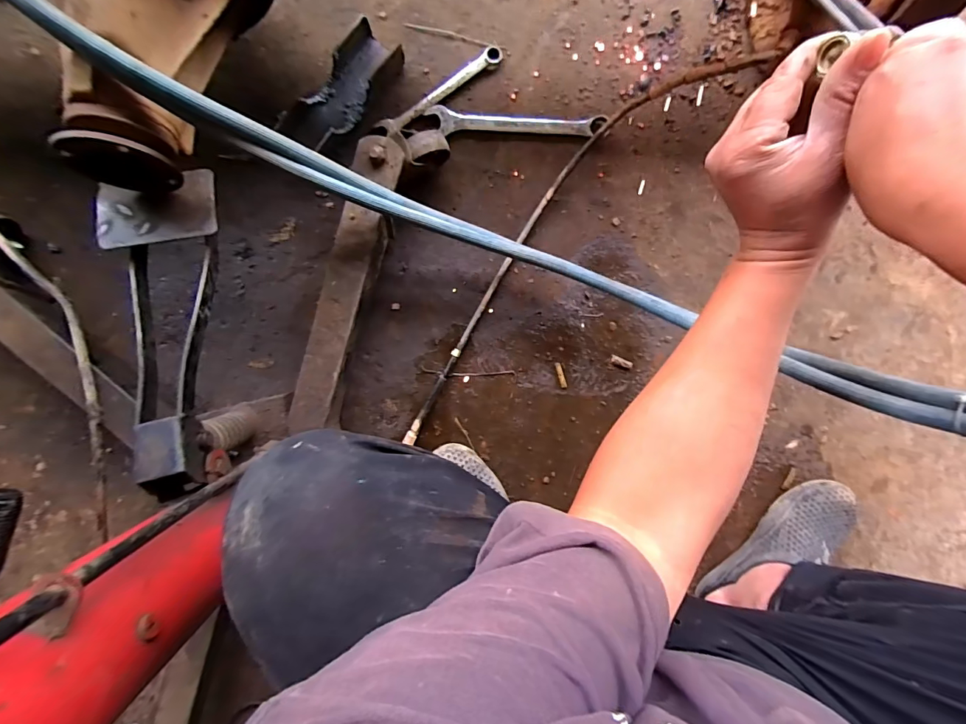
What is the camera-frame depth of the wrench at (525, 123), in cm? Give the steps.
Edge pixels: (423, 114), (601, 126)
Physical span across the line of sight ≈ 24.9 cm
Apparent span = √((601 - 423)² + (126 - 114)²) = 178 px
Focal length ≈ 440 px
Depth = focal length · physical span / apparent span = 440 · 24.9 / 178 = 61.6 cm
